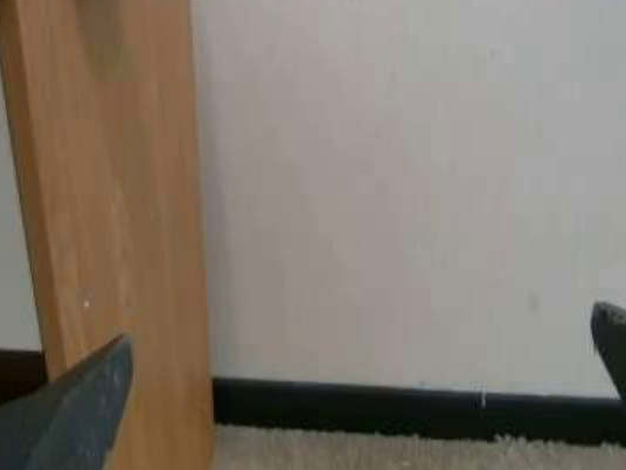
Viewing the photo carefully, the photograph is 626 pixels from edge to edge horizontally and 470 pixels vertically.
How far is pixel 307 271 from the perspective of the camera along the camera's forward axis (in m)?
0.681

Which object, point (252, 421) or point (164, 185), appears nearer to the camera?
point (164, 185)

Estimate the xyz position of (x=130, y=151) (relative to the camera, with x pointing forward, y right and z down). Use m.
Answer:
(0.426, -0.136, -0.046)

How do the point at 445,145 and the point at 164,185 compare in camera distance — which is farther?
the point at 445,145

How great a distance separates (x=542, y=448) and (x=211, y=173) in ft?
1.593

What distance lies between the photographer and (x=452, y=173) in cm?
63.7

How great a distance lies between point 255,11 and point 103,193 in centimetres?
28.6

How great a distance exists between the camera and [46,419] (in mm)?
92

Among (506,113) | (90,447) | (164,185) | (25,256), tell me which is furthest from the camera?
(506,113)

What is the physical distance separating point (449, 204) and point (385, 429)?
238 millimetres

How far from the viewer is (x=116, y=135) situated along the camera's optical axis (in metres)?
0.400

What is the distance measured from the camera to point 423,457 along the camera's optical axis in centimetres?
69.9

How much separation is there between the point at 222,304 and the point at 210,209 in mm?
93

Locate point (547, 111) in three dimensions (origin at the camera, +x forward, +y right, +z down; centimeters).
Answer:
(61.3, 25.1, -9.9)

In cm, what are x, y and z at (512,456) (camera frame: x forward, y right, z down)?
(69.7, 24.9, 20.9)

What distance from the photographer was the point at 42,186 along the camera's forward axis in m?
0.303

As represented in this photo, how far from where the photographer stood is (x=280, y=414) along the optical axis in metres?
0.733

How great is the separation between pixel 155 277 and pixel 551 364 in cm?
48.7

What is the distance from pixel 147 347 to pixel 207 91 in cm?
25.0

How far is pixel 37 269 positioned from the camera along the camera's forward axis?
31.4 cm

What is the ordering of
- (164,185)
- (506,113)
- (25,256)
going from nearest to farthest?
(25,256) → (164,185) → (506,113)

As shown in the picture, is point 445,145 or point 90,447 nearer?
point 90,447

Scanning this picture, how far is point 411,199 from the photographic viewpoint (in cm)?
64.9
